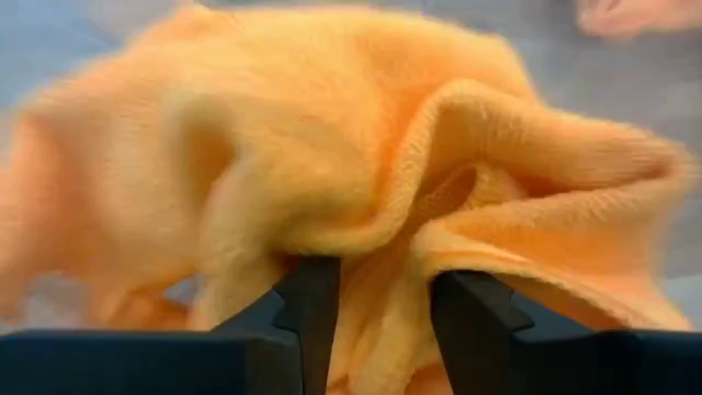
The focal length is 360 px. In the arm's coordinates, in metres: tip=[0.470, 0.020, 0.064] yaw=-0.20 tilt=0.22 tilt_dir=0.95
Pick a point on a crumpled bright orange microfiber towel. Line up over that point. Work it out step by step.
Crumpled bright orange microfiber towel: pixel (362, 165)
Where the gripper would land: (386, 262)
Error right in the image ≈ -0.009 m
Error up in the image ≈ 0.031 m
Image right, in the arm's axes = (cos(yaw), sin(yaw)) = (cos(-0.20), sin(-0.20)) = (0.980, -0.199)
Image up, in the arm's axes = (-sin(yaw), cos(yaw)) = (0.199, 0.980)
Move = error right × image right + error up × image up = -0.009 × (0.980, -0.199) + 0.031 × (0.199, 0.980) = (-0.003, 0.032) m
New position = tip + move = (0.470, 0.020) + (-0.003, 0.032) = (0.467, 0.052) m
Distance to move = √((-0.003)² + 0.032²) = 0.032 m
Lined up to begin with (within 0.02 m)? 0.032 ≥ 0.02, so no
